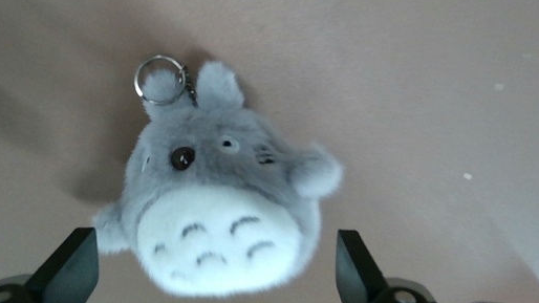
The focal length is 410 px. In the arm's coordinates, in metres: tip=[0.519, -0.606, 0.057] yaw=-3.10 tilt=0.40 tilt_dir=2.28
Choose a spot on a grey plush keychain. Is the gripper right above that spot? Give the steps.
Grey plush keychain: pixel (215, 204)
Spot straight below the gripper: (216, 252)
Error right in the image ≈ -0.001 m
Error up in the image ≈ 0.028 m
Image right, in the arm's axes = (cos(yaw), sin(yaw)) = (cos(-3.10), sin(-3.10)) = (-0.999, -0.042)
Image up, in the arm's axes = (-sin(yaw), cos(yaw)) = (0.042, -0.999)
Move = error right · image right + error up · image up = -0.001 · (-0.999, -0.042) + 0.028 · (0.042, -0.999) = (0.002, -0.028) m
New position = tip + move = (0.519, -0.606) + (0.002, -0.028) = (0.521, -0.634) m
Distance to move = √(0.002² + (-0.028)²) = 0.028 m
Lined up (within 0.02 m)? 0.028 ≥ 0.02, so no
